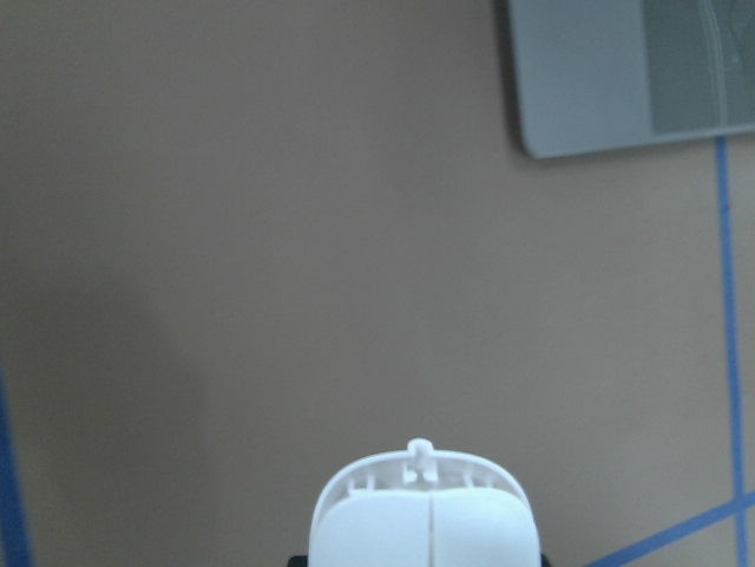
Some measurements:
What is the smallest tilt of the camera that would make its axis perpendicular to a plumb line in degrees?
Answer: 70
